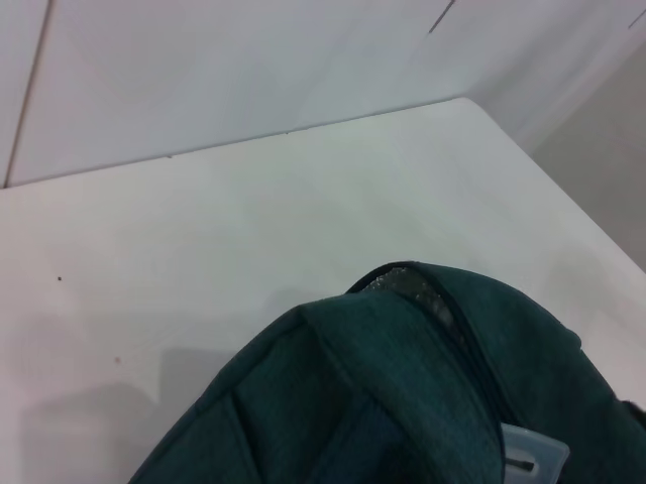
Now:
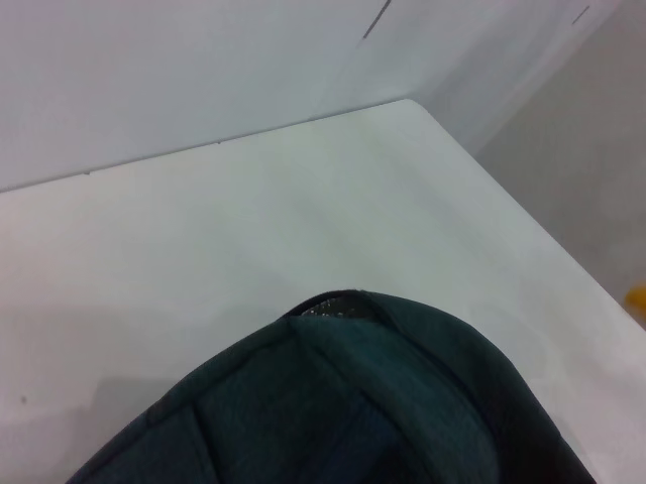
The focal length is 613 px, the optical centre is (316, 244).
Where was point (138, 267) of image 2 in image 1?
[216, 246]
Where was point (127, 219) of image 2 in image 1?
[205, 201]
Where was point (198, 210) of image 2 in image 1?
[268, 195]
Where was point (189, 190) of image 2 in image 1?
[259, 176]
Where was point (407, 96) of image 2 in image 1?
[463, 94]
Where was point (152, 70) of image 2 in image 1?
[236, 57]
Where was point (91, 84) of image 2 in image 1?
[181, 68]
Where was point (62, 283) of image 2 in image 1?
[148, 257]
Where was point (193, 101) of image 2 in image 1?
[268, 90]
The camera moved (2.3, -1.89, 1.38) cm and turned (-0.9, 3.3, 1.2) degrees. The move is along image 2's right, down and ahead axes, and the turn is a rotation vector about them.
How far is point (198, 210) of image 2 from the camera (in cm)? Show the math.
Same point in image 1: (268, 195)
Lens distortion: small
Without the rotation = (268, 195) rotated by (0.9, -3.3, -1.2) degrees = (231, 186)
Disparity in x = 231 - 198 = 33 px
Pixels from centre = 231 - 316 = -85 px
Depth = (focal length * move right - pixels from centre * move ahead) / disparity = (613 * 2.3 - (-85) * 1.38) / 33 = (1409.9 - (-117.3)) / 33 = 1527.2 / 33 = 46.3 cm
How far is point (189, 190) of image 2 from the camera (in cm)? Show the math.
Same point in image 1: (259, 176)
Lens distortion: small
Without the rotation = (259, 176) rotated by (0.9, -3.3, -1.2) degrees = (221, 167)
Disparity in x = 221 - 189 = 32 px
Pixels from centre = 221 - 316 = -95 px
Depth = (focal length * move right - pixels from centre * move ahead) / disparity = (613 * 2.3 - (-95) * 1.38) / 32 = (1409.9 - (-131.1)) / 32 = 1541 / 32 = 48.2 cm
